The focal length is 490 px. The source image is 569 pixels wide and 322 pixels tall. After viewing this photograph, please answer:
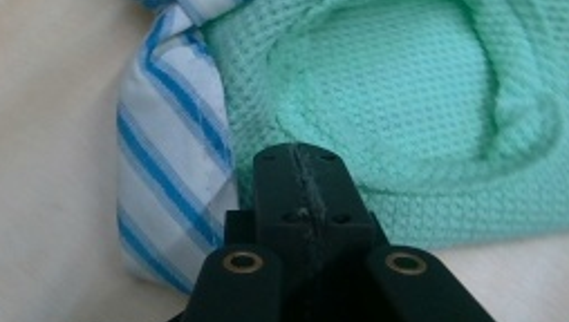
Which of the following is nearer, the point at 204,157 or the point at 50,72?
the point at 204,157

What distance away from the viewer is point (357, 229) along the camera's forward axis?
0.253 feet

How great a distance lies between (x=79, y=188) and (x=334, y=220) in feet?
0.212

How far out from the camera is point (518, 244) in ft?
0.399

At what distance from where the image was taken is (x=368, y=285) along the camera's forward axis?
7.2 centimetres

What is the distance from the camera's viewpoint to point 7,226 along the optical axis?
107 millimetres

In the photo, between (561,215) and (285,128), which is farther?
(561,215)

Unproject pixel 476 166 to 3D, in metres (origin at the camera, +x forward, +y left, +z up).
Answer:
(0.118, -0.045, -0.001)

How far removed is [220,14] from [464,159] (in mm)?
70

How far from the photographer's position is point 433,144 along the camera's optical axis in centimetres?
12.4

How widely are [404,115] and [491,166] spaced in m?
0.023

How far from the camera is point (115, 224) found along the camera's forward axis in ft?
0.360

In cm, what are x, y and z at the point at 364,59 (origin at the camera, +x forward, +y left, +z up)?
(11.3, -1.8, 2.4)

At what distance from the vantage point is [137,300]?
106 mm

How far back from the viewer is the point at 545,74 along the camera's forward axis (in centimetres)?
13.3

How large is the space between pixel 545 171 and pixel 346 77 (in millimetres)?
55

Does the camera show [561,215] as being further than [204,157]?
Yes

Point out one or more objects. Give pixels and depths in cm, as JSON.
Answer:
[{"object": "armhole", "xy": [404, 97], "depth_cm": 11.7}]
